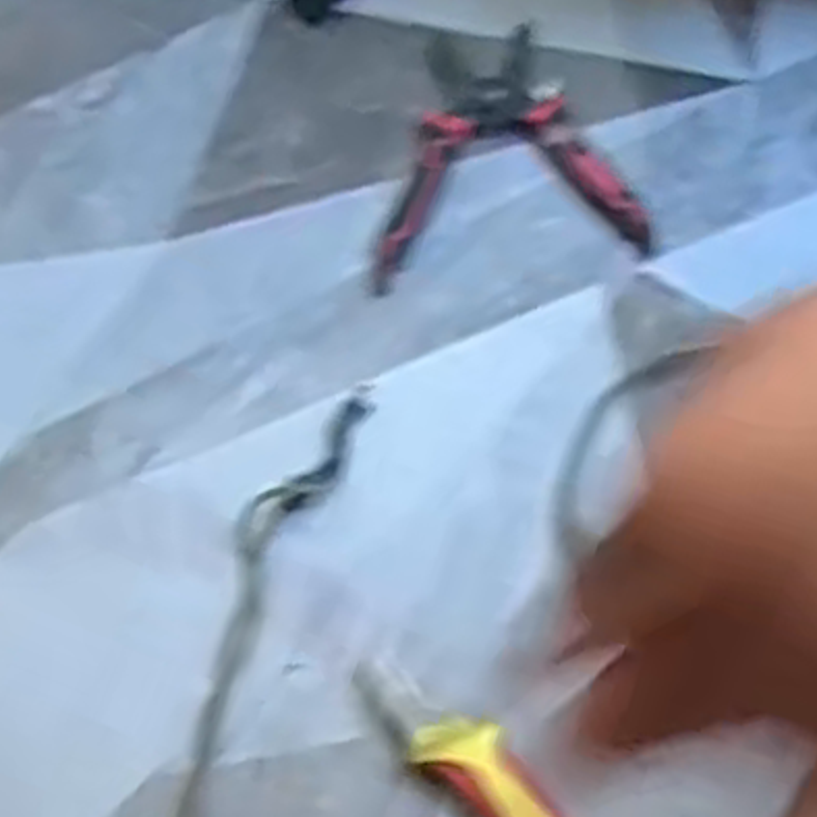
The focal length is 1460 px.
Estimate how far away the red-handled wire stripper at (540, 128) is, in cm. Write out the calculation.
Edge pixels: (375, 245), (656, 245)
Actual span: about 13.9 cm
Span in the image = 656 - 375 = 281 px
Distance from the camera = focal length * actual span / span in the image = 1460 * 13.9 / 281 = 72.2 cm
